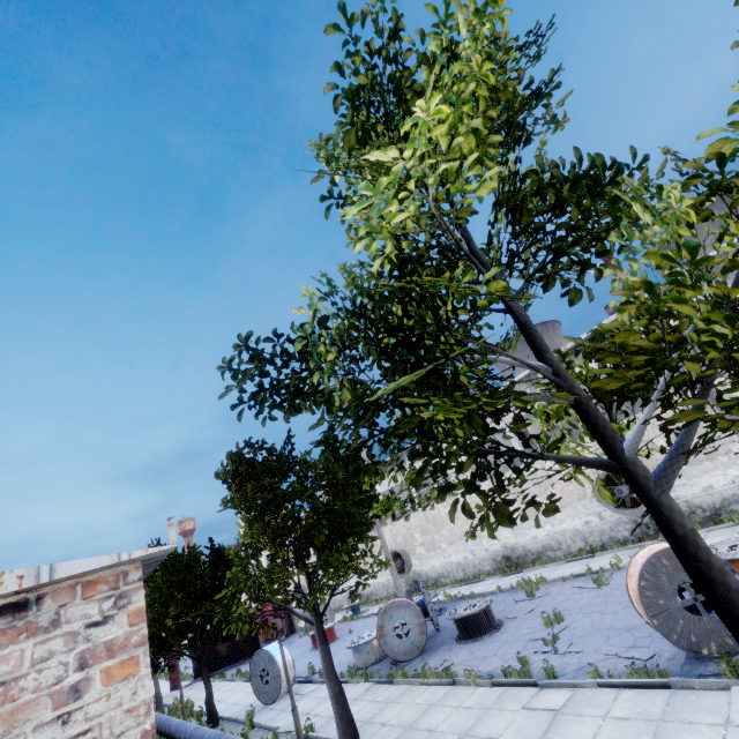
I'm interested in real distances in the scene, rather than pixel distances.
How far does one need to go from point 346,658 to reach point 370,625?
6284 millimetres

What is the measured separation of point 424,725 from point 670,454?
10192 millimetres

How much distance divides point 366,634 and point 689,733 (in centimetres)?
1439

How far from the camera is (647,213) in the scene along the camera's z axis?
3.32 meters

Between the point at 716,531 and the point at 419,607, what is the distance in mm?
12739

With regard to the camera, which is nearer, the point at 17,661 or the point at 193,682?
the point at 17,661

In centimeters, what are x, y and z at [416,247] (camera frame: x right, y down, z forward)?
(56, -146, 442)

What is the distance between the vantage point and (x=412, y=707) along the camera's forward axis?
1062cm

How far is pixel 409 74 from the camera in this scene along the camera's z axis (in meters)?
3.58

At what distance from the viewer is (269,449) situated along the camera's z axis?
1113 cm

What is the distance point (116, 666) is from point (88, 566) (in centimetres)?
88

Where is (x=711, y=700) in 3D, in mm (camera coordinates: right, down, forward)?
(6044, 5841, 6523)

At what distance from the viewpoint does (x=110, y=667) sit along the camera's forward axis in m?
3.13

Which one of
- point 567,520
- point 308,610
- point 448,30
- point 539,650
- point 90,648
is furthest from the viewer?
point 567,520

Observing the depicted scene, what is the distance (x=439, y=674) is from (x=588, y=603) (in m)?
5.92

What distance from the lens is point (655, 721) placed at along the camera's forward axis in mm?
6566

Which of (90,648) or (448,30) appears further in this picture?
(448,30)

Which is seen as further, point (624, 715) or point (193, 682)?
point (193, 682)

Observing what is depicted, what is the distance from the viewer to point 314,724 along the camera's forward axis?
11562 mm

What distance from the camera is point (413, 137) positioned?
2922 mm

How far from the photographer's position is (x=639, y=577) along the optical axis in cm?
820

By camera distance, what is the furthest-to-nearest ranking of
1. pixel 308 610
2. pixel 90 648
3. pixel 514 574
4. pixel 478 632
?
pixel 514 574
pixel 478 632
pixel 308 610
pixel 90 648

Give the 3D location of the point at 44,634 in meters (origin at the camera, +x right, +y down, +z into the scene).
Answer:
(-2.66, 2.17, 3.03)
